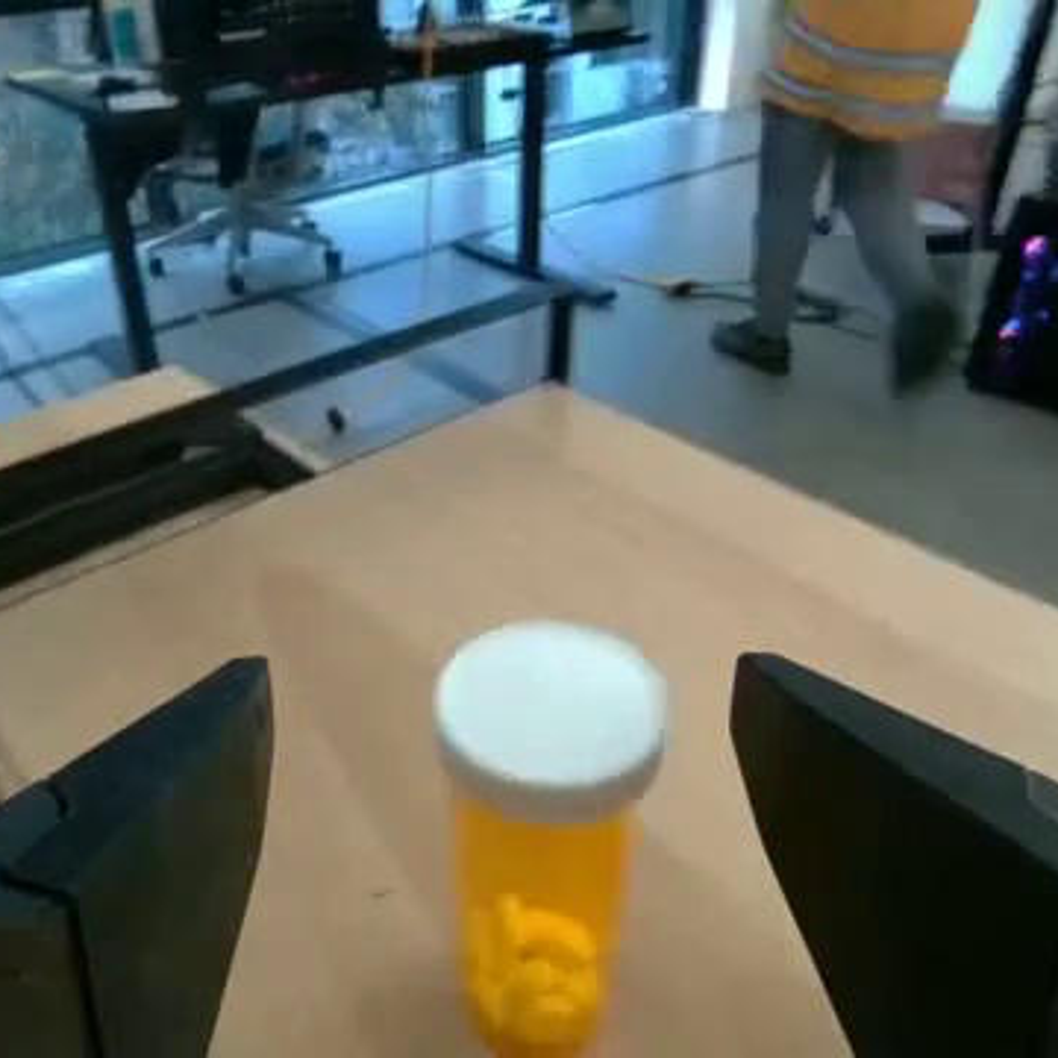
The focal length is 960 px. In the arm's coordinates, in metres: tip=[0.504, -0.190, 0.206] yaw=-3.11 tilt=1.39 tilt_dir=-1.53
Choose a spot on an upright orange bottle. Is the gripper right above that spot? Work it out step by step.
Upright orange bottle: at (542, 833)
Spot straight below the gripper: (519, 702)
Gap right in the picture: about 0.003 m
Gap up in the picture: about -0.009 m
Picture right, in the arm's axes = (cos(yaw), sin(yaw)) = (cos(-3.11), sin(-3.11)) = (-1.000, -0.032)
Picture up, in the arm's axes = (-sin(yaw), cos(yaw)) = (0.032, -1.000)
Move = gap right * picture right + gap up * picture up = 0.003 * (-1.000, -0.032) + (-0.009) * (0.032, -1.000) = (-0.003, 0.009) m
Target = tip + move = (0.504, -0.190) + (-0.003, 0.009) = (0.501, -0.181) m
Length of the move = sqrt((-0.003)^2 + 0.009^2) = 0.009 m
Lined up (within 0.02 m)? 0.009 < 0.02, so yes
